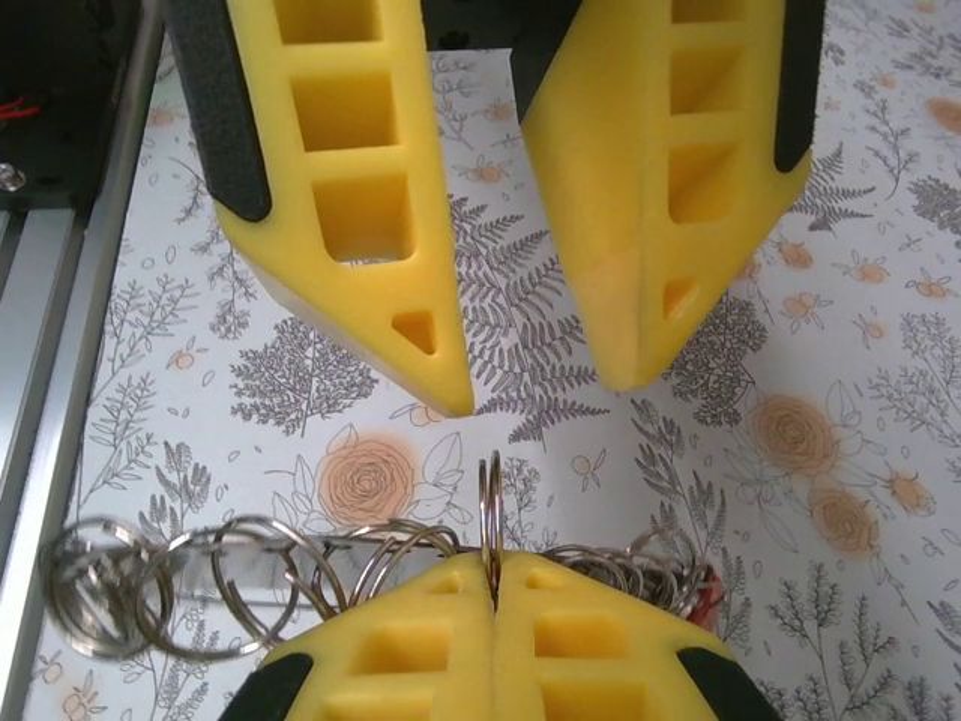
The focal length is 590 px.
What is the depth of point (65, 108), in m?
0.32
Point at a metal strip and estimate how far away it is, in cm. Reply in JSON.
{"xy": [48, 484], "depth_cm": 22.7}
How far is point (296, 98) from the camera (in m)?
0.07
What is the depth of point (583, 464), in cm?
25.4
